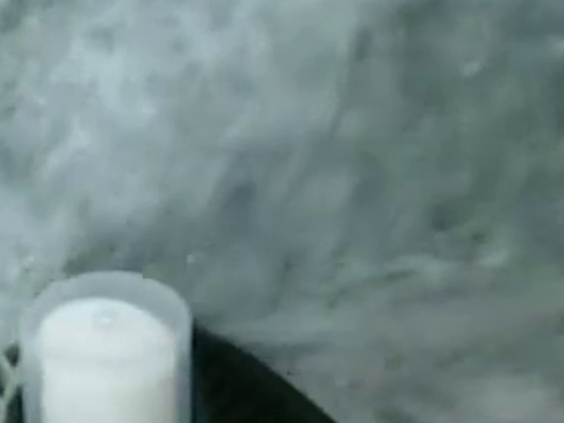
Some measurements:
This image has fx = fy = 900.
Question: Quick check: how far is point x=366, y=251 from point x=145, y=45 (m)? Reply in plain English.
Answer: I get 0.037 meters.

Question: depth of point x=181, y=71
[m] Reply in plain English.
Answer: About 0.105 meters from the camera.

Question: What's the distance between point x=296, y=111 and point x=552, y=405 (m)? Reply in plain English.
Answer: Somewhere around 0.053 meters.

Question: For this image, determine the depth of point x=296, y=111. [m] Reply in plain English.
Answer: The camera is 0.106 meters from point x=296, y=111.

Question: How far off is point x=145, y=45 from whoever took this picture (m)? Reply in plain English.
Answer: 0.104 meters from the camera.

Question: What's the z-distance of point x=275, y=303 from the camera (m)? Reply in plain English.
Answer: It's about 0.120 meters away.

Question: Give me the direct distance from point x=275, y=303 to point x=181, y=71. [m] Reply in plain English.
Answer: About 0.034 meters apart.

